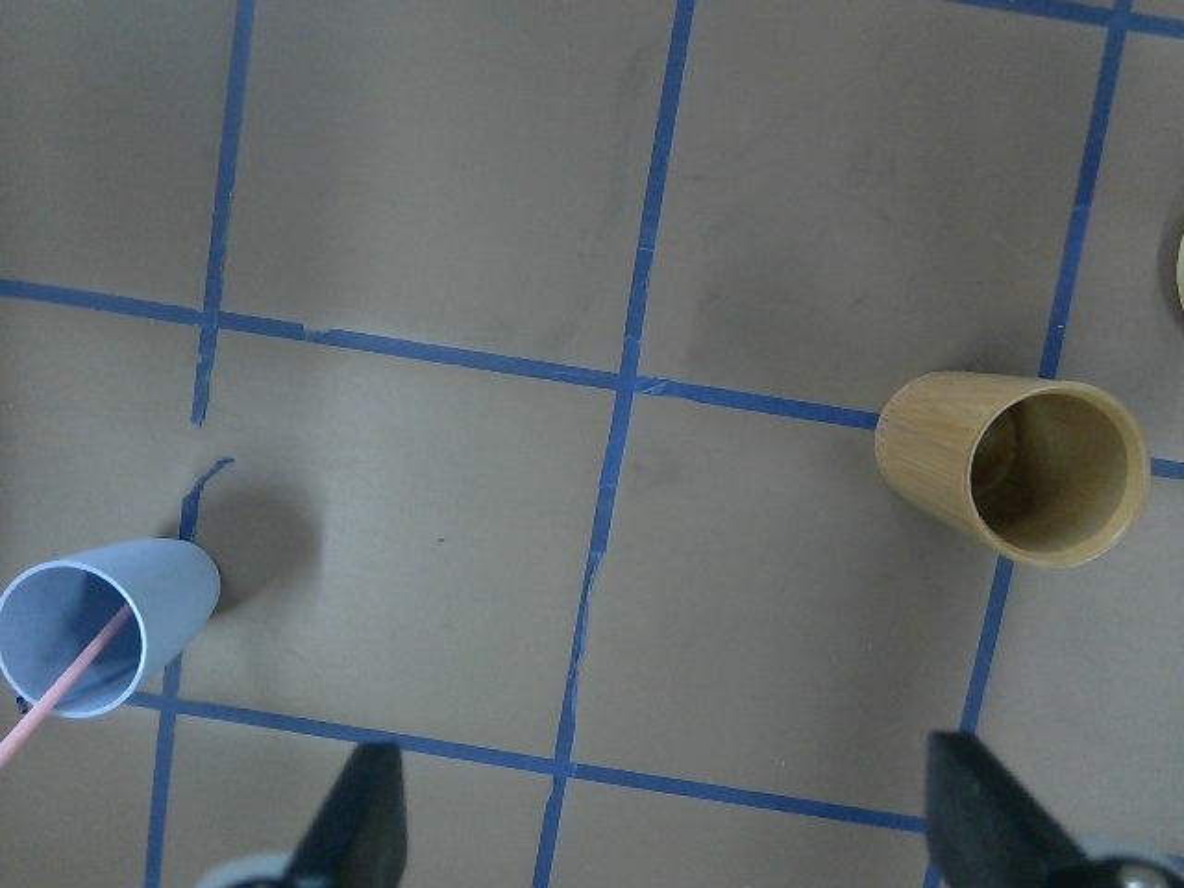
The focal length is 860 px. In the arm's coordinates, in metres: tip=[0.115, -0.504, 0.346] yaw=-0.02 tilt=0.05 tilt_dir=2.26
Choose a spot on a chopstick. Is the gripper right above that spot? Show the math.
Chopstick: at (65, 689)
Spot straight below the gripper: (637, 509)
Offset right in the picture ≈ -0.286 m
Offset up in the picture ≈ -0.074 m
Picture right, in the arm's axes = (cos(yaw), sin(yaw)) = (cos(-0.02), sin(-0.02)) = (1.000, -0.020)
Picture up, in the arm's axes = (-sin(yaw), cos(yaw)) = (0.020, 1.000)
Move = offset right · picture right + offset up · picture up = -0.286 · (1.000, -0.020) + (-0.074) · (0.020, 1.000) = (-0.287, -0.068) m
New position = tip + move = (0.115, -0.504) + (-0.287, -0.068) = (-0.172, -0.572) m
Distance to move = √((-0.287)² + (-0.068)²) = 0.295 m
Lined up (within 0.02 m)? 0.295 ≥ 0.02, so no
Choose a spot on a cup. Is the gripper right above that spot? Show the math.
Cup: at (104, 618)
Spot straight below the gripper: (637, 509)
Offset right in the picture ≈ -0.306 m
Offset up in the picture ≈ -0.056 m
Picture right, in the arm's axes = (cos(yaw), sin(yaw)) = (cos(-0.02), sin(-0.02)) = (1.000, -0.020)
Picture up, in the arm's axes = (-sin(yaw), cos(yaw)) = (0.020, 1.000)
Move = offset right · picture right + offset up · picture up = -0.306 · (1.000, -0.020) + (-0.056) · (0.020, 1.000) = (-0.307, -0.050) m
New position = tip + move = (0.115, -0.504) + (-0.307, -0.050) = (-0.192, -0.554) m
Distance to move = √((-0.307)² + (-0.050)²) = 0.311 m
Lined up (within 0.02 m)? 0.311 ≥ 0.02, so no
